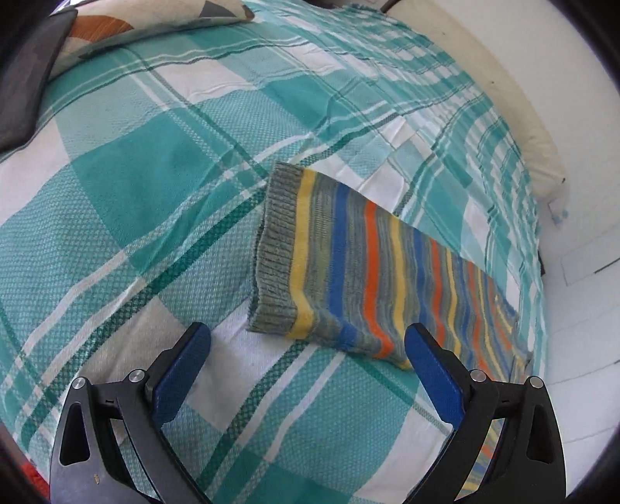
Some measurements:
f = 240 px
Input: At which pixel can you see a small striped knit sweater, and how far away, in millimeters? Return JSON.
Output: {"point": [368, 267], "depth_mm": 155}
